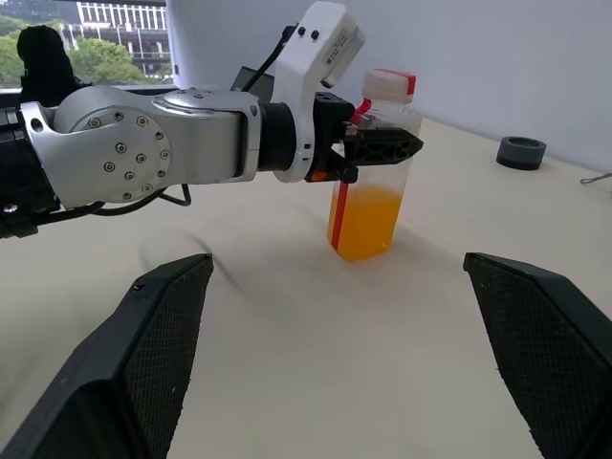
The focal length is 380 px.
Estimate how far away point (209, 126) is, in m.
0.231
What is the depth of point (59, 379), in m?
0.057
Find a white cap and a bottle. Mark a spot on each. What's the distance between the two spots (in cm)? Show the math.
White cap: at (383, 85), depth ≈ 26.3 cm
Bottle: at (364, 212), depth ≈ 31.8 cm
Difference across the image ≈ 8.7 cm
Depth difference = 31.8 - 26.3 = 5.5 cm
Distance = √(difference across the image² + depth difference²) = √(8.7² + 5.5²) = 10.3 cm
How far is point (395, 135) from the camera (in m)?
0.283
